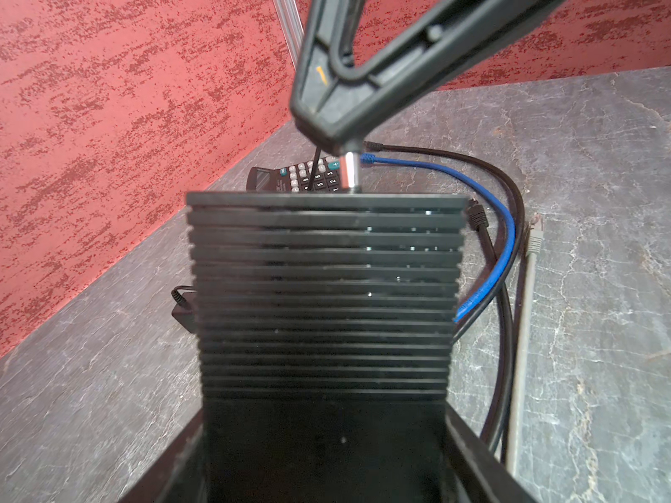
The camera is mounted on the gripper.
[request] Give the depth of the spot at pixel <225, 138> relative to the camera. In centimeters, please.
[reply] About 57.0 cm from the camera.
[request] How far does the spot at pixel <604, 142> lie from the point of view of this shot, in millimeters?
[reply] About 303 mm.
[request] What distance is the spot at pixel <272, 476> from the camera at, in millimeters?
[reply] Approximately 74 mm.
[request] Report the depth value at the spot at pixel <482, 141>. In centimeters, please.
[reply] Close to 37.0 cm.
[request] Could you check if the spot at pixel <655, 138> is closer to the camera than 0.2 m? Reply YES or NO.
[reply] NO
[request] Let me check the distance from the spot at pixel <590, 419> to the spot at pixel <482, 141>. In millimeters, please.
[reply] About 305 mm apart.
